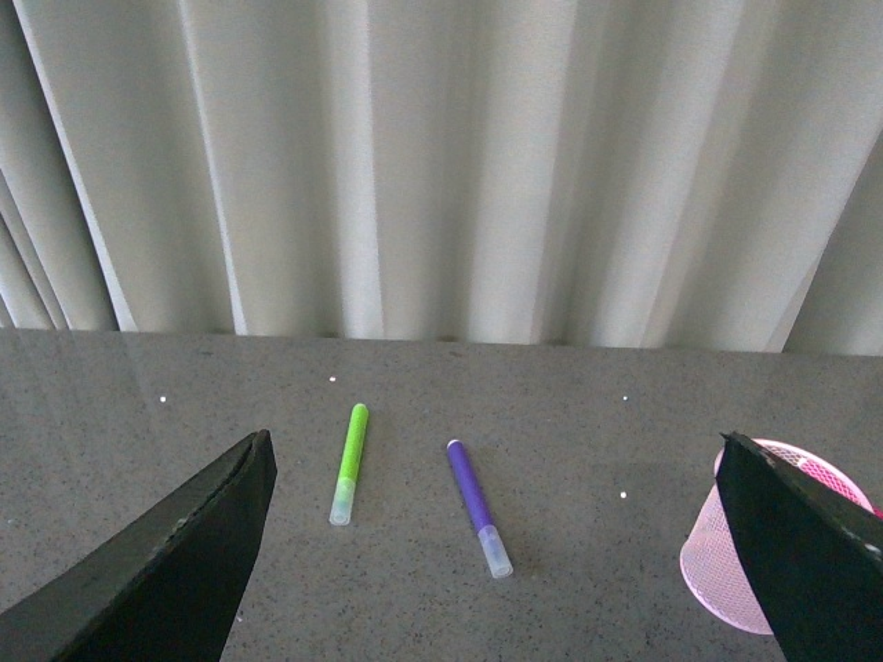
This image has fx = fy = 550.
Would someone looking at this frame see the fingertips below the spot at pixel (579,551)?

No.

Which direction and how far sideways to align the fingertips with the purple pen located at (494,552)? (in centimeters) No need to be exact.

3 centimeters to the right.

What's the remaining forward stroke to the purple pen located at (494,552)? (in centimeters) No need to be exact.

That'd be 19 centimeters.

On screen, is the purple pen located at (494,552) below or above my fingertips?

In the photo, the purple pen located at (494,552) is below the fingertips.

